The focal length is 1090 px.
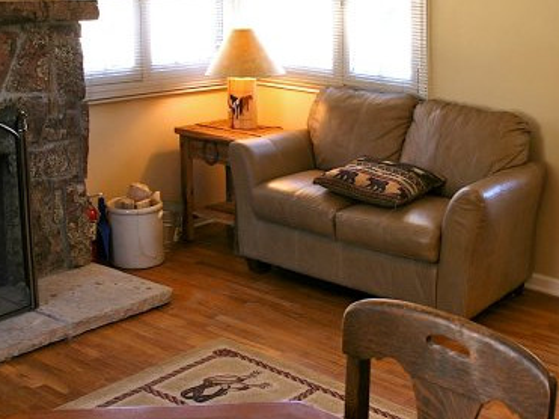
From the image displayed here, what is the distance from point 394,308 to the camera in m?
2.03

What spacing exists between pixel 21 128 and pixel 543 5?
2.37 m

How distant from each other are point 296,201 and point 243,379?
1160 mm

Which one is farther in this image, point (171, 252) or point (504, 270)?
point (171, 252)

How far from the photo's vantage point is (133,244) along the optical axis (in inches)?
218

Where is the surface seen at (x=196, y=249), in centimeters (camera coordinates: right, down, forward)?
(-45, 22, 597)

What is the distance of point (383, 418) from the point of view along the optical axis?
3815 millimetres

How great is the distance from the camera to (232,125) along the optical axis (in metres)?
5.92

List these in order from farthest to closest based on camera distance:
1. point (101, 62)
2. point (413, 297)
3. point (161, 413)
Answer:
point (101, 62) > point (413, 297) > point (161, 413)

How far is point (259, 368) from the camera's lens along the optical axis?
4.28 meters

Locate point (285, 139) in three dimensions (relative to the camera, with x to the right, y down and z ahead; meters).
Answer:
(0.03, -0.35, 5.53)

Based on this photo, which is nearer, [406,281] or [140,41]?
[406,281]

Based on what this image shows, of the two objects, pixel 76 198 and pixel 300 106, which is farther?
pixel 300 106

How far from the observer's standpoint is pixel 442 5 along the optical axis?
5.32m

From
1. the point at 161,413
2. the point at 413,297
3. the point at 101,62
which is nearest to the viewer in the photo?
the point at 161,413

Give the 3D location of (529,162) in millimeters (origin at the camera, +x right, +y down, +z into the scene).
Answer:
(1149, -217, 5011)

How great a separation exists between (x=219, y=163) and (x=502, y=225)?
1.75 meters

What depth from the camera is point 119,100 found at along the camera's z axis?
574 centimetres

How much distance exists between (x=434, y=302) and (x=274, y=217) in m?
0.97

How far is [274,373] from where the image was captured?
423 cm

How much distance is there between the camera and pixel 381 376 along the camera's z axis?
420 centimetres

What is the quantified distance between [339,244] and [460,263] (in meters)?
0.68

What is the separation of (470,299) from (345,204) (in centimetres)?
77
